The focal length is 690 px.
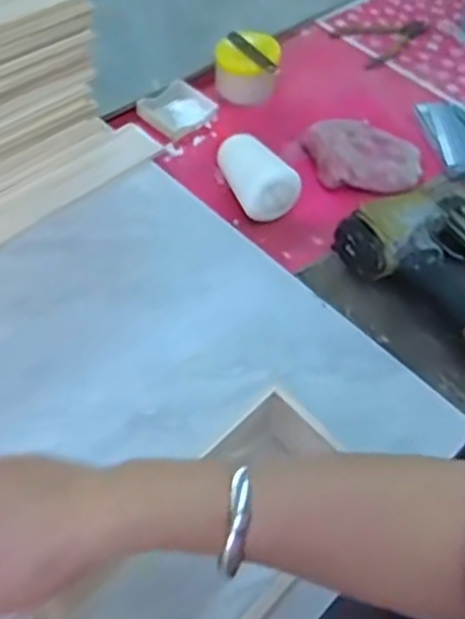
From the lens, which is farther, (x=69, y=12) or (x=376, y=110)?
(x=376, y=110)

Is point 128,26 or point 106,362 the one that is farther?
point 128,26

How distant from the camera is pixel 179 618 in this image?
50.0 centimetres

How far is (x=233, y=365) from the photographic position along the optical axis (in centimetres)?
59.6

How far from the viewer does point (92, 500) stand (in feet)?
1.204

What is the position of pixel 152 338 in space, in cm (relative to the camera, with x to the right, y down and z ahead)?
(-6.8, 2.3, 59.7)

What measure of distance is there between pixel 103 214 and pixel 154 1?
0.455 m

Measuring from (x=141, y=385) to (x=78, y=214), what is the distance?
198mm

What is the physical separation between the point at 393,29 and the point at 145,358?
2.207ft

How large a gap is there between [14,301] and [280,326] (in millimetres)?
236

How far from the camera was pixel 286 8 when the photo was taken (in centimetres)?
99.9

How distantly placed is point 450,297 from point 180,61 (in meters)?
0.508

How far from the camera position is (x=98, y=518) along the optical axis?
36.4 centimetres

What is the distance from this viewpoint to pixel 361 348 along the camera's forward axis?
2.053 ft

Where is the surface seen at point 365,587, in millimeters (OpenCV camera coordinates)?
(67, 139, 379)

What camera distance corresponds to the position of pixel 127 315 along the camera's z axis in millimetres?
606

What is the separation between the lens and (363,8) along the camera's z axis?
40.16 inches

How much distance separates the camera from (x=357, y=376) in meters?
0.607

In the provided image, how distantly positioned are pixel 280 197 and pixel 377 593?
412 mm

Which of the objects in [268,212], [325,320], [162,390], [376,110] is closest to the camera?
[162,390]

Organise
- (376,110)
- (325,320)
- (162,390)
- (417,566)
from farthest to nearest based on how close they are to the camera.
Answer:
(376,110) > (325,320) > (162,390) > (417,566)

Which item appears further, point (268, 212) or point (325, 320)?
point (268, 212)

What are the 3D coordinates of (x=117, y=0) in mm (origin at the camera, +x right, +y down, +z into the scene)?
(-168, -448, 953)
